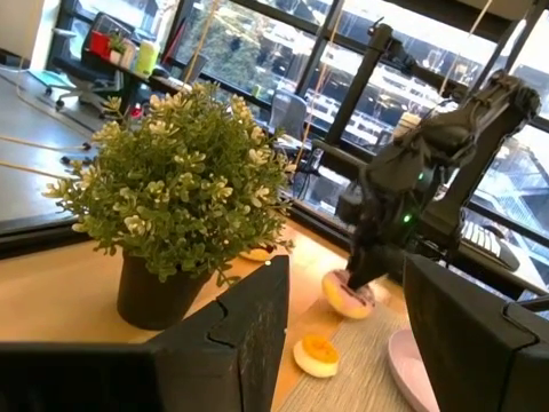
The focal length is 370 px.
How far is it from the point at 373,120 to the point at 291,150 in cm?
131.2

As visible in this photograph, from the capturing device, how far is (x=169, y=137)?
29.7 cm

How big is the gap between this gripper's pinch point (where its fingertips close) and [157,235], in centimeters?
19.8

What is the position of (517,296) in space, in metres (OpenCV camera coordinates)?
(0.691, 0.258, 0.988)

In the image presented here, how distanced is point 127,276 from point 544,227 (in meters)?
3.572

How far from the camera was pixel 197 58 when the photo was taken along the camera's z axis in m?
4.101

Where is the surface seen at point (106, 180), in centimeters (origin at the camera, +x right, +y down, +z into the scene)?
(-12.8, -2.0, 29.6)

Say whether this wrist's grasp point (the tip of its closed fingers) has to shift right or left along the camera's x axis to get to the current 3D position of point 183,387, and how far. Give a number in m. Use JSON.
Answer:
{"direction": "left", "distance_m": 0.029}

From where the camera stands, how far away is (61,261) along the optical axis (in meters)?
0.415

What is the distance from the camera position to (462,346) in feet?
0.201

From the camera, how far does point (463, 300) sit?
7.2 cm

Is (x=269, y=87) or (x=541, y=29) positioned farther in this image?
(x=269, y=87)

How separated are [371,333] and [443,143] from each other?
28.6 centimetres

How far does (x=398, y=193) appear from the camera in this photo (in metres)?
0.455

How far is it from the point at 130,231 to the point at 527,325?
9.96 inches

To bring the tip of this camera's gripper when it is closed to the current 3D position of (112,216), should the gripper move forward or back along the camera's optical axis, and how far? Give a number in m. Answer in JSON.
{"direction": "forward", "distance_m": 0.173}

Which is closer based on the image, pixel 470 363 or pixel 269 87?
pixel 470 363

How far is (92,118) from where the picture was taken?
431.5cm

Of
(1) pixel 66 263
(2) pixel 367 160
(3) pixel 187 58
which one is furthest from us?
(3) pixel 187 58

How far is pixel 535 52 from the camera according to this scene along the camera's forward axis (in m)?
2.809

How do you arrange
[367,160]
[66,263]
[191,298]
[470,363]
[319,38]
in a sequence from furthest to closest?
[319,38] → [367,160] → [66,263] → [191,298] → [470,363]

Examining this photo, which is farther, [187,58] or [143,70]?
[187,58]

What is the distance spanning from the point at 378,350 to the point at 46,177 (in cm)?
271.4

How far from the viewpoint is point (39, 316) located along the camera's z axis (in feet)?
1.095

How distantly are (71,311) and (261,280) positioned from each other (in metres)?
0.333

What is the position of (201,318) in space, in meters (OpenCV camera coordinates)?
(-0.013, 0.021, 0.069)

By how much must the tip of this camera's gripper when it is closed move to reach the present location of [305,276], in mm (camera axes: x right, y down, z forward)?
(34, 97, 509)
